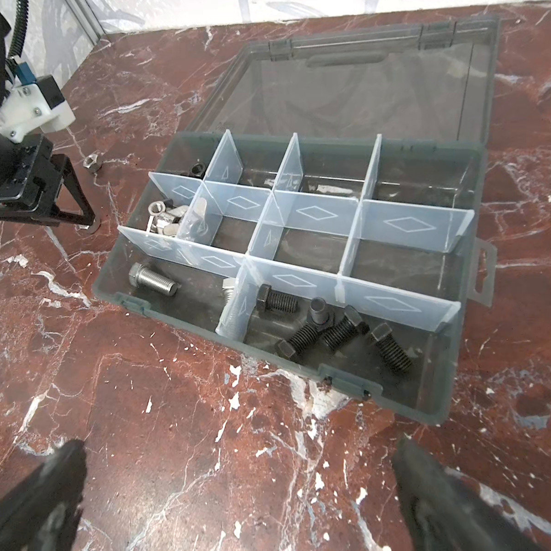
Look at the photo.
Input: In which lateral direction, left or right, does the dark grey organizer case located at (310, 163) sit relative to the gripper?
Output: right
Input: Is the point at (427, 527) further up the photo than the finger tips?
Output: no
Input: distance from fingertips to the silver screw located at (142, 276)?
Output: around 25.6 cm
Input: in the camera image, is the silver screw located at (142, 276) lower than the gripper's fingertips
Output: no
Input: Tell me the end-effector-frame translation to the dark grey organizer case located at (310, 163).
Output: 7.9 cm right, then 4.2 cm up, then 26.8 cm forward
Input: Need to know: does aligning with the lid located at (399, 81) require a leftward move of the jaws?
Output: no
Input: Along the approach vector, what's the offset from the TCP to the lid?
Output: around 33.7 cm
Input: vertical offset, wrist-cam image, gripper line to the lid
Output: 11.5 cm up
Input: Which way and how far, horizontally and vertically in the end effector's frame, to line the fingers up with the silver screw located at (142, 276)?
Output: 9.5 cm left, then 5.8 cm down
